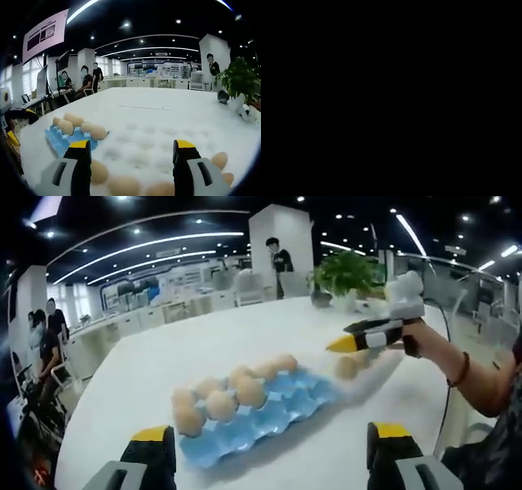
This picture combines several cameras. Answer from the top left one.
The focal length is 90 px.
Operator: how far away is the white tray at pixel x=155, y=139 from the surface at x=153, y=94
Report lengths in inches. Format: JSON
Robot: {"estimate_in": 19.7}
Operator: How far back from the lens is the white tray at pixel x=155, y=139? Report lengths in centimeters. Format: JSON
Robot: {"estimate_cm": 19.4}
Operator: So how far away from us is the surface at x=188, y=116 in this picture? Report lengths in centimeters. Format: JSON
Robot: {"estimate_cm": 30.0}
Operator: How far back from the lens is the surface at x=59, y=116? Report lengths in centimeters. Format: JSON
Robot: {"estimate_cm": 35.6}
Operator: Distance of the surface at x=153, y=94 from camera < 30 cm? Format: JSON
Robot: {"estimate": false}
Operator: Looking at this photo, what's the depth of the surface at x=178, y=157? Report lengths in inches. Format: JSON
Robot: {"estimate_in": 2.4}
